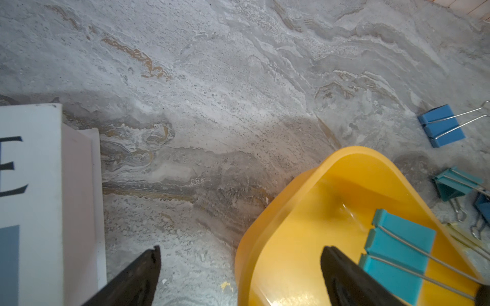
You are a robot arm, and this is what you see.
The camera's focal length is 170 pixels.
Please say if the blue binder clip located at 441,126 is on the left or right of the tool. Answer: Right
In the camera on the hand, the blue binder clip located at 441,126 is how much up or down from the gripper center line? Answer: Up by 12 millimeters
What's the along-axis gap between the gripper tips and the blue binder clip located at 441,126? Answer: 168 millimeters
